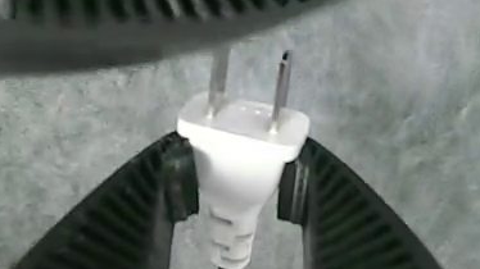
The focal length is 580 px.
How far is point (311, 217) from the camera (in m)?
0.107
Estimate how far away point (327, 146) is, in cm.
24.9
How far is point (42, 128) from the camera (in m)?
0.227
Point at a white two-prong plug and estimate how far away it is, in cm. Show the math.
Pixel: (243, 140)
Endpoints: (177, 124), (281, 172)
Size in pixels = √((281 - 177)² + (172 - 124)²) = 115 px
Actual size ≈ 2.5 cm
Distance from the camera = focal length × actual size / size in pixels = 580 × 2.5 / 115 = 12.6 cm
